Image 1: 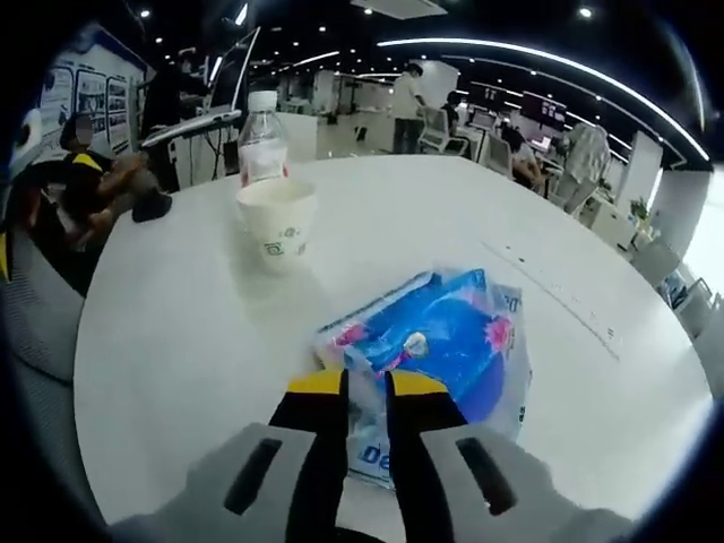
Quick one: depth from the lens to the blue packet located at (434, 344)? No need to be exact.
6 in
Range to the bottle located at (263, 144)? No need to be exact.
8 in
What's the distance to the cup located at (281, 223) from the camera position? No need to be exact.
8 in
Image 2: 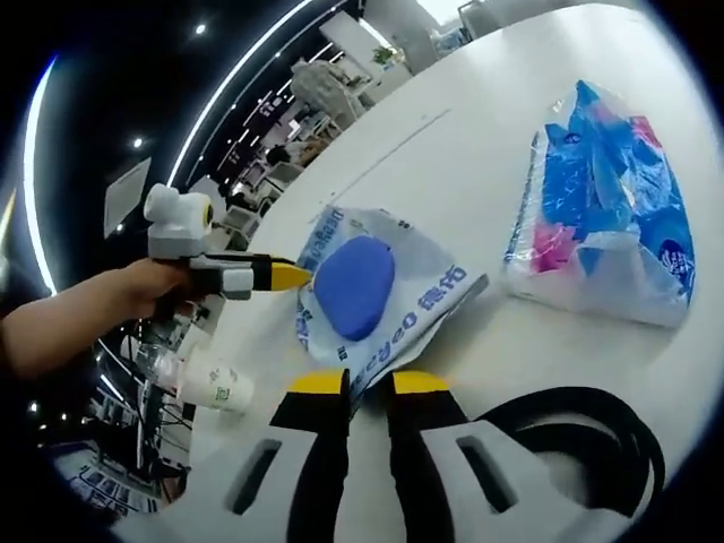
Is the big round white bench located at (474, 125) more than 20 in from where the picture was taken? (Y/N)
N
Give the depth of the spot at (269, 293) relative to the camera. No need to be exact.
14 in
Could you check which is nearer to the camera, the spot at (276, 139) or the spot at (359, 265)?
The spot at (359, 265)
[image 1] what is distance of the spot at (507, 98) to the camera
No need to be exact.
84 in
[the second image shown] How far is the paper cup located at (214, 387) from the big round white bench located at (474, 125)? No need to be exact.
16 in
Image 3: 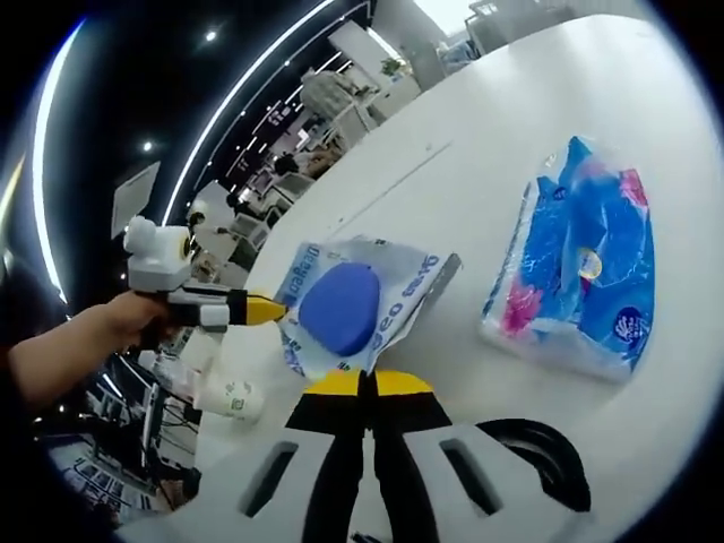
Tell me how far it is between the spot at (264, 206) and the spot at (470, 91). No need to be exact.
129 in
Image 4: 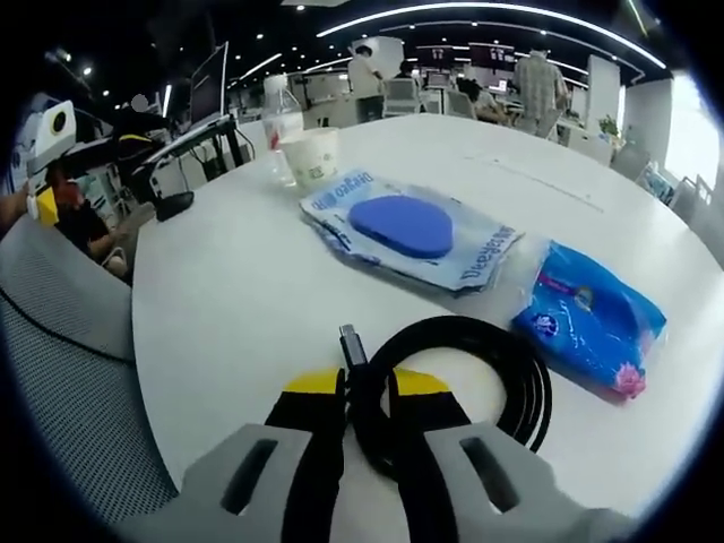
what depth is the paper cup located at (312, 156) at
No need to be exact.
10 in
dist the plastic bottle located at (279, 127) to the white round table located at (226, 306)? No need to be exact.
10 in
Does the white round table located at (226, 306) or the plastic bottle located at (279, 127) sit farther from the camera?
The plastic bottle
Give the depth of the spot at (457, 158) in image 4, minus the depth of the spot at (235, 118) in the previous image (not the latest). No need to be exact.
-132 in
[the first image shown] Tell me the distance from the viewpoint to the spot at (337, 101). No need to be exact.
181 in
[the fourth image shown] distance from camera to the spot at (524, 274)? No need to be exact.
7 in
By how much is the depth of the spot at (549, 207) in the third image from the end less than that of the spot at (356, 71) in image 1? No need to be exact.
162 in
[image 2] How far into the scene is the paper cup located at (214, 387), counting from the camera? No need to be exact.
8 in
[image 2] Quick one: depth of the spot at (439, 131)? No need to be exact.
10 in
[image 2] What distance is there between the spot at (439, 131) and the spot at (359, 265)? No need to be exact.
8 in
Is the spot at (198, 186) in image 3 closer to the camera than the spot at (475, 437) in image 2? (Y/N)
N
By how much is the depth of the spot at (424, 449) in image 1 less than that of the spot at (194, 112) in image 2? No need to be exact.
95 in
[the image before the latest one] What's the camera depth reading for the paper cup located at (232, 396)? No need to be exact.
9 in
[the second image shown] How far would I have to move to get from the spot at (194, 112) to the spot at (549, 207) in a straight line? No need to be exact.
175 in
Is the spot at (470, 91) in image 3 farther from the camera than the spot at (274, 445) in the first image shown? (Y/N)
Y
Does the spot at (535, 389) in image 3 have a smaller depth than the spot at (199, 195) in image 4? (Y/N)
Y
